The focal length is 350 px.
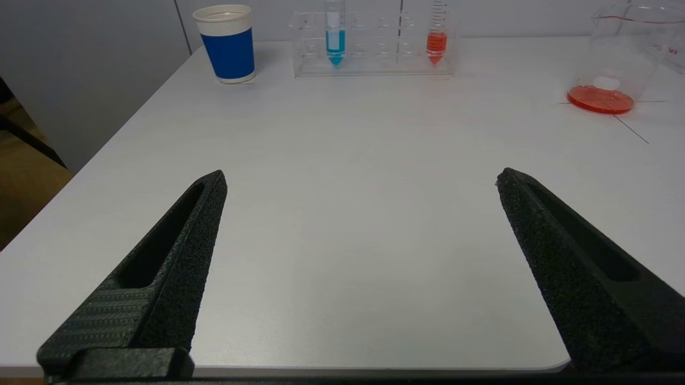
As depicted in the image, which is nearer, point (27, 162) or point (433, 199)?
point (433, 199)

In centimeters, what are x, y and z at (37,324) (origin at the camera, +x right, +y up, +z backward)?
(-20.9, -9.3, -23.7)

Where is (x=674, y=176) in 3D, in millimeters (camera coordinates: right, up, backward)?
(327, 13, -334)

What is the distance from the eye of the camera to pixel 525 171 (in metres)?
0.344

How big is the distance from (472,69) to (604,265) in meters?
0.517

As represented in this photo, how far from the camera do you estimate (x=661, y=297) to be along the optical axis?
6.9 cm

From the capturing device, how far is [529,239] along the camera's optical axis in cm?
10.2

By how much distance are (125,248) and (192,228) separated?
0.241 m

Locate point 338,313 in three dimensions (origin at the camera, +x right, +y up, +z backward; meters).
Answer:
(0.000, -0.083, -0.233)

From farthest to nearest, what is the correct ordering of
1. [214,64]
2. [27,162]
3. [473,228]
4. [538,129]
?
[27,162] > [214,64] > [538,129] > [473,228]

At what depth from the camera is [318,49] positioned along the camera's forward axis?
0.519 metres

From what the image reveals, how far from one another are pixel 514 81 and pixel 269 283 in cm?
45.1

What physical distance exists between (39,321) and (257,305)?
0.500 feet

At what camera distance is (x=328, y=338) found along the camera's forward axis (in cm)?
22.1

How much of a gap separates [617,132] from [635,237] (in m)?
0.174

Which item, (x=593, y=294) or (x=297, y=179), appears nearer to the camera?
(x=593, y=294)

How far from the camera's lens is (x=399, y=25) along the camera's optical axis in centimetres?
63.1

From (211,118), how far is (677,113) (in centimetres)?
57.9

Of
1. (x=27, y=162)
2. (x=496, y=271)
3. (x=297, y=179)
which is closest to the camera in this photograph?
(x=496, y=271)

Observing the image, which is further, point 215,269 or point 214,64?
point 214,64

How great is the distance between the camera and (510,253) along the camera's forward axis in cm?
26.7

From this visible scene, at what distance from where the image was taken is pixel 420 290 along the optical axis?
24.5cm

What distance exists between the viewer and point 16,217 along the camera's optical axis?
1.349 meters
